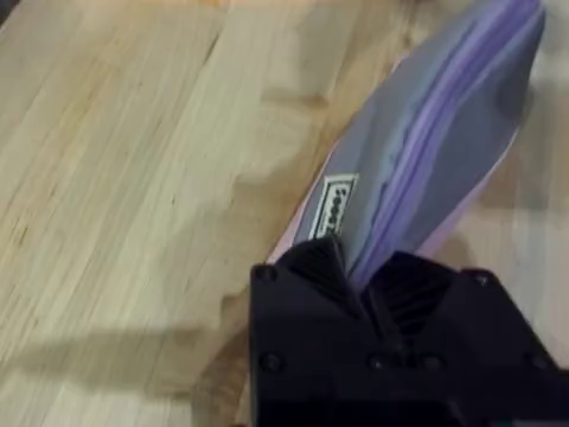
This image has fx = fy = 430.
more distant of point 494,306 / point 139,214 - point 139,214
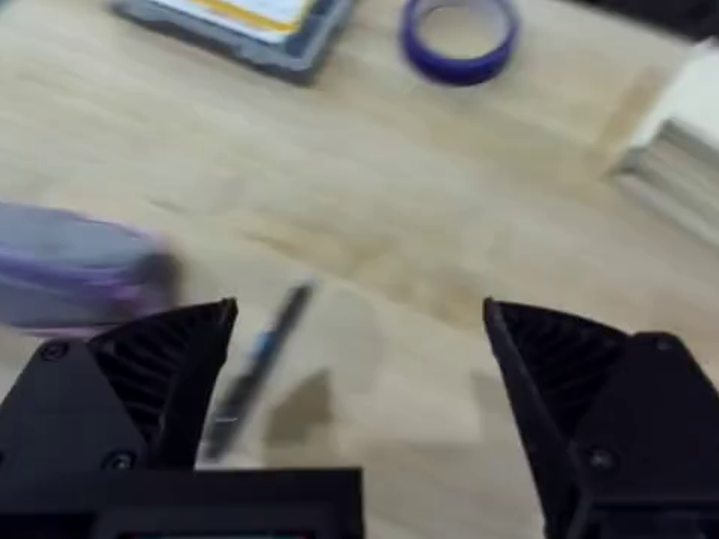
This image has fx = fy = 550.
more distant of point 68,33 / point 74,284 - point 68,33
